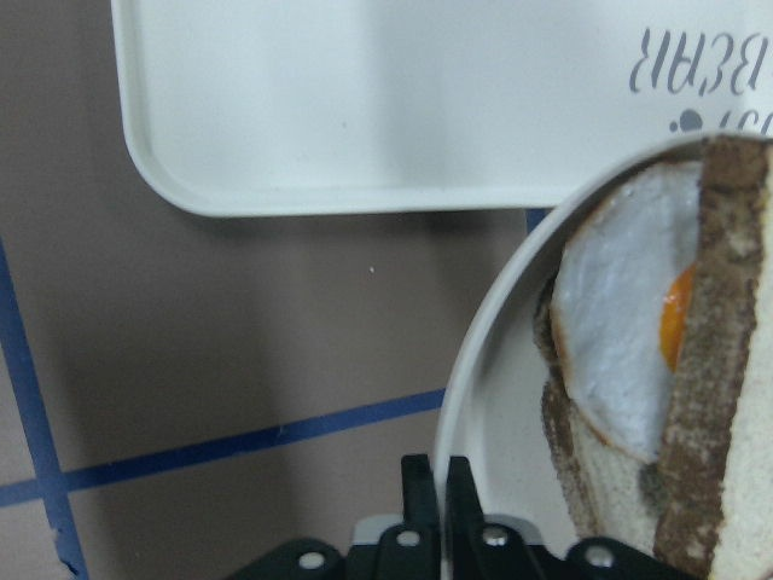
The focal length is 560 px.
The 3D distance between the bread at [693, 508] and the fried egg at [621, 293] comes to 6.5 cm.
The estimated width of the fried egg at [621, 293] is 3.8 cm.
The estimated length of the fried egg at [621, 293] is 8.0 cm.
